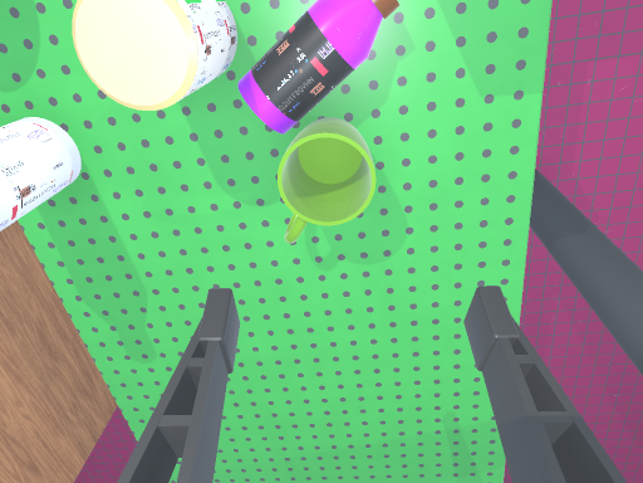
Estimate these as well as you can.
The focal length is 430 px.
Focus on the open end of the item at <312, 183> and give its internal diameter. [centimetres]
7 cm
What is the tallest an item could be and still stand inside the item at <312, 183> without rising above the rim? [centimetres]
7 cm
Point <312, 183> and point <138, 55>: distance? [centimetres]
18 cm
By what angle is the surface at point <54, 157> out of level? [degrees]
90 degrees
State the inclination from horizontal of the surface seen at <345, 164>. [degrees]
0 degrees
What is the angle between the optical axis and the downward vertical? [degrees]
30 degrees
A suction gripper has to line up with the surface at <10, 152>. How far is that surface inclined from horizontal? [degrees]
90 degrees
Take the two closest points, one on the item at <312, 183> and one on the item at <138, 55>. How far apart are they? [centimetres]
7 cm
